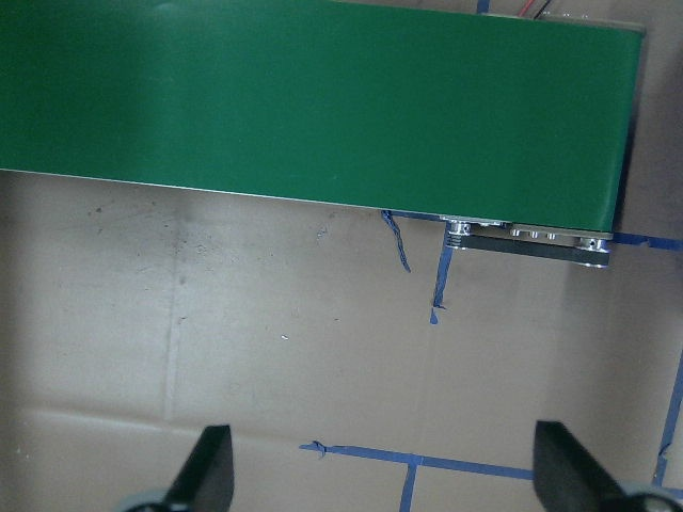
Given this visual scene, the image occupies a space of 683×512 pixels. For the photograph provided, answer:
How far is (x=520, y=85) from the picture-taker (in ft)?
1.221

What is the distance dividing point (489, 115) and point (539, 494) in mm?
296

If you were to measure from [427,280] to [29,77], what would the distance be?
0.371 meters

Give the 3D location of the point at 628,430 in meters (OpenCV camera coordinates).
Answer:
(0.274, 0.168, 0.476)

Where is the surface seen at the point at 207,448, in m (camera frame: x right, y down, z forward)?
(-0.035, 0.050, 0.129)

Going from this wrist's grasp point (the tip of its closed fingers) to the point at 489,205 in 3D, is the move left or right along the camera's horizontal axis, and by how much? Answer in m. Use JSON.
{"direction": "right", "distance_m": 0.100}

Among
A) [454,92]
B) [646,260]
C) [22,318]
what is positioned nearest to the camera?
[454,92]

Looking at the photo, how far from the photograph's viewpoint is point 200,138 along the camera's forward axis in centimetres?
38.5

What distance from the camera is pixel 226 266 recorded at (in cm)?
47.1

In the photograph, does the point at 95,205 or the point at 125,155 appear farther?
the point at 95,205

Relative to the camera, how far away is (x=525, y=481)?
0.486m

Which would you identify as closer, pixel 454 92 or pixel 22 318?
pixel 454 92

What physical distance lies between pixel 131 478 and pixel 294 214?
317mm

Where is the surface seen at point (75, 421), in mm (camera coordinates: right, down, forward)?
(-270, 167, 498)

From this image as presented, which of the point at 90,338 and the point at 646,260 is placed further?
the point at 90,338

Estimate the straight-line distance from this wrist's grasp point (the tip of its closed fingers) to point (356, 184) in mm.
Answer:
252

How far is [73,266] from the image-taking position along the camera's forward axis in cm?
47.7

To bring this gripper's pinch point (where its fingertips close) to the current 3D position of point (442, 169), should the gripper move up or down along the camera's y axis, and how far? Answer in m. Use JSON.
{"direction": "up", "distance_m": 0.124}

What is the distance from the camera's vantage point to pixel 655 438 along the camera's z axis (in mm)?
476

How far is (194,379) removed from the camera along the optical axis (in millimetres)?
487

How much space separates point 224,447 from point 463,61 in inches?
13.01

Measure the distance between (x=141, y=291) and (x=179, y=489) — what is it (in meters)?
0.399

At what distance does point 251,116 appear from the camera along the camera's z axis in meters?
0.382

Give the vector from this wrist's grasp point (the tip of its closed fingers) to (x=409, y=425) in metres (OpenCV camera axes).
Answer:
(0.052, 0.107, 0.324)

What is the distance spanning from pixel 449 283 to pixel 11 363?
0.439 m

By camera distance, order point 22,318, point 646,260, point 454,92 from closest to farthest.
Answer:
point 454,92 < point 646,260 < point 22,318

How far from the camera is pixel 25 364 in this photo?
49.2cm
